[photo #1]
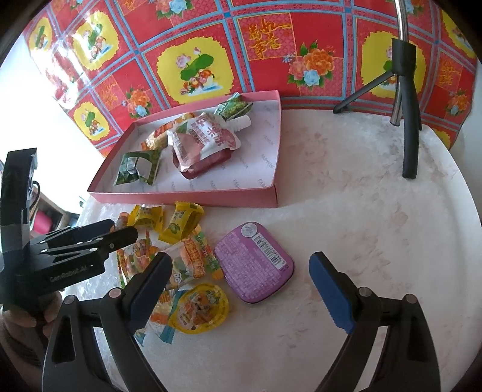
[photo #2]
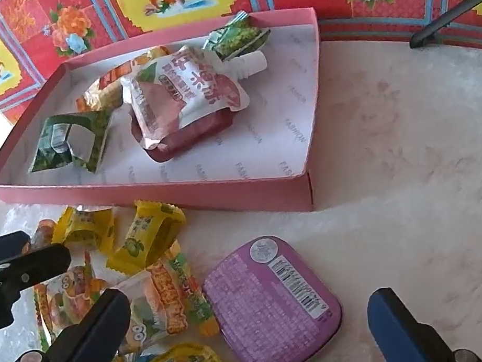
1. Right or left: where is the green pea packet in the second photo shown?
left
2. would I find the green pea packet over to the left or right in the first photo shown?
left
